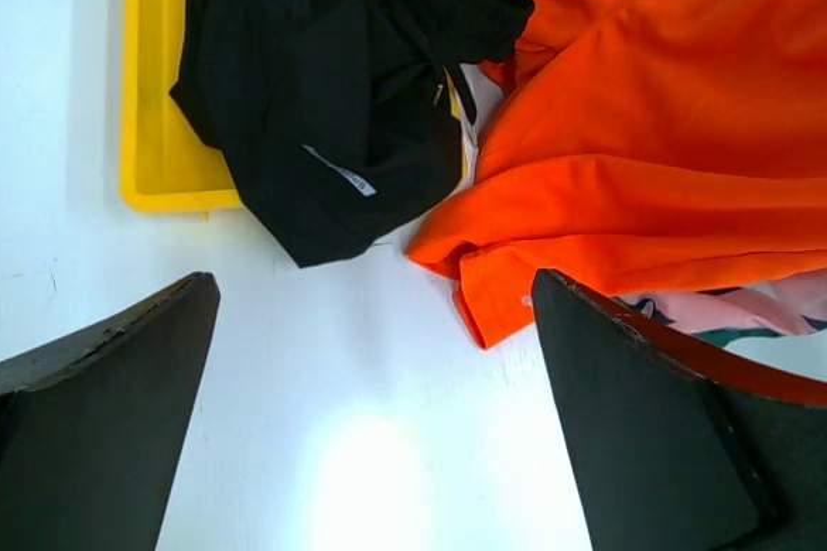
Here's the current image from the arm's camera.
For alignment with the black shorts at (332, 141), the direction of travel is left.
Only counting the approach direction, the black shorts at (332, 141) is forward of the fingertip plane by 6.7 in.
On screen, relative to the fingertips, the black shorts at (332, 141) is higher.
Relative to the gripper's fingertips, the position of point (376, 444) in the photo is lower.
